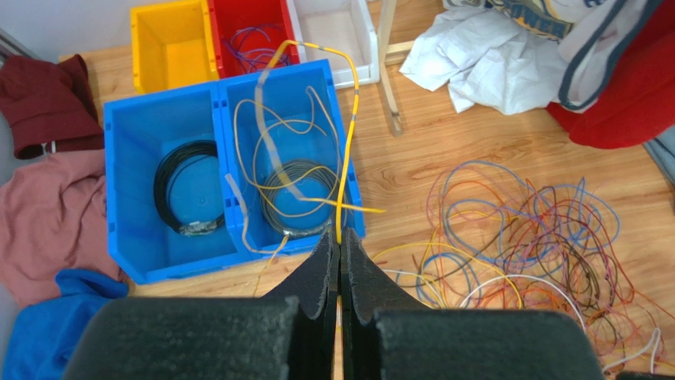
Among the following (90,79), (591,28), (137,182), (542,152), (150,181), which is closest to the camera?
(591,28)

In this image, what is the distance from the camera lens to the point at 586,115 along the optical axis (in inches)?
15.65

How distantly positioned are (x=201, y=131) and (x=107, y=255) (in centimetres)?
22.1

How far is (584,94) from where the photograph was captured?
0.37m

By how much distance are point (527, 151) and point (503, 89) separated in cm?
10.5

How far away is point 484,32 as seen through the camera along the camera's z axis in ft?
1.74

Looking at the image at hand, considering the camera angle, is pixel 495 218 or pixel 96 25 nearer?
pixel 495 218

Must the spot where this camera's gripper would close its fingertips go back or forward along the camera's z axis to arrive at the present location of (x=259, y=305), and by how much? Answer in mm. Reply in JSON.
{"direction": "back", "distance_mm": 116}

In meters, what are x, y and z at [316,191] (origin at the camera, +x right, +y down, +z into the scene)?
(-0.040, -0.002, 0.524)

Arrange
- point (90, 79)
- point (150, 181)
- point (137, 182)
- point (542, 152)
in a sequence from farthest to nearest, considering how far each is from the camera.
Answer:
point (90, 79) > point (542, 152) > point (150, 181) > point (137, 182)

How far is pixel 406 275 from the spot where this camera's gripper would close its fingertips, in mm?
371

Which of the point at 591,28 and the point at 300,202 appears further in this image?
the point at 300,202

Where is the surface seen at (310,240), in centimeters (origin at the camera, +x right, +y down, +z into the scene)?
(-4.2, 6.2, 45.3)

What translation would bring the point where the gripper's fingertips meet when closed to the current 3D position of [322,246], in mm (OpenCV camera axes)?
(-6, -1, -32)

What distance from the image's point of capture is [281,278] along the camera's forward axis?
1.624 ft

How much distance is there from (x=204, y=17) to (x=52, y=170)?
1.028ft

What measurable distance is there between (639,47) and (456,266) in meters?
0.32

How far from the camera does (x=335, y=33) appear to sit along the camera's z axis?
603mm

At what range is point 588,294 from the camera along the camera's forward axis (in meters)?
0.48

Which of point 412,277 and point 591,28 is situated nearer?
point 591,28

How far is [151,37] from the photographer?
21.89 inches

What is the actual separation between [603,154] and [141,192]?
2.313 ft

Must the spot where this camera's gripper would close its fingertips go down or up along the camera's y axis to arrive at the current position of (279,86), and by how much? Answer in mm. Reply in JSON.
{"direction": "up", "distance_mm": 168}

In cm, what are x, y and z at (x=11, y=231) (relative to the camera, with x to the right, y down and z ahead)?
(-46.1, 5.4, 47.3)

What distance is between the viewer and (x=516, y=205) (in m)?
0.52

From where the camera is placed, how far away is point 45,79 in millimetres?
518

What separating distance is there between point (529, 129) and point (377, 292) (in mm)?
572
